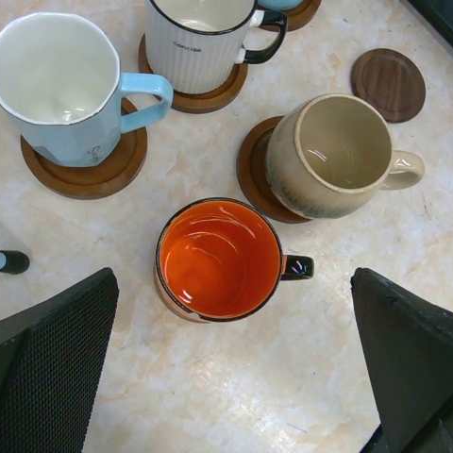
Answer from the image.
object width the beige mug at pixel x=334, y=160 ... 10.5cm
